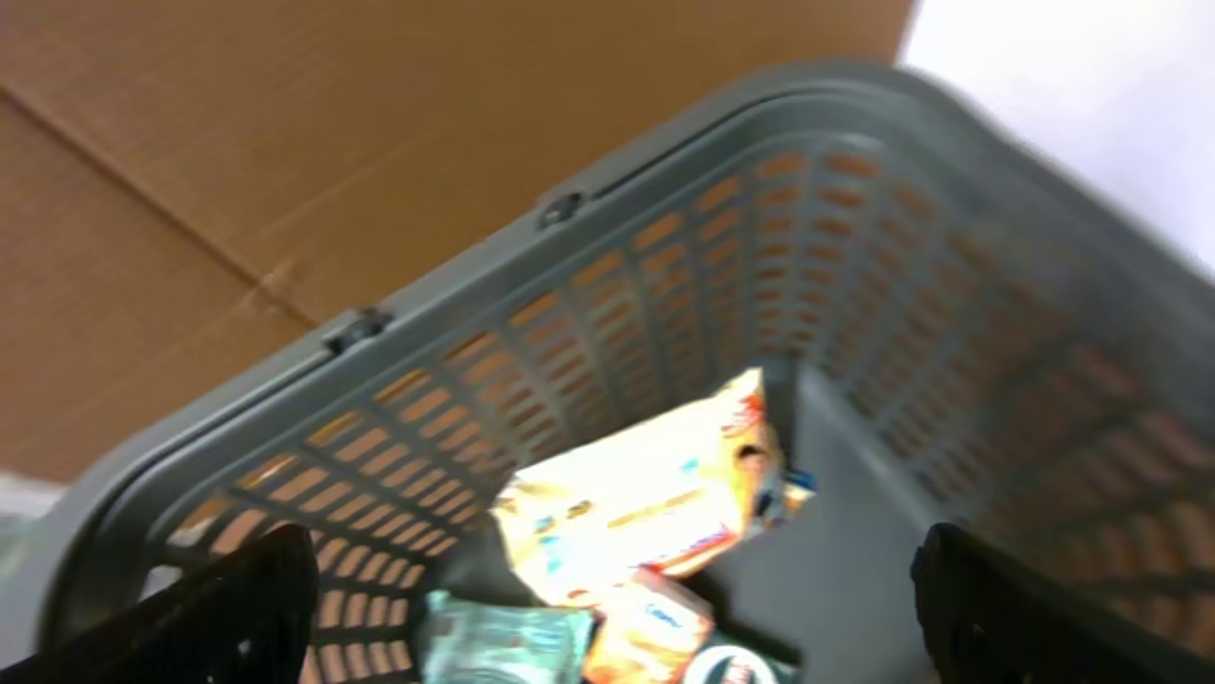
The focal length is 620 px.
If a spotlight crossed the photo starting at the right edge, would it light the shopping basket at pixel (x=821, y=236) before or after lighting the centre? before
A crop window starts centred on the image; to move it farther from the shopping basket at pixel (x=821, y=236), should it slide left or right? left
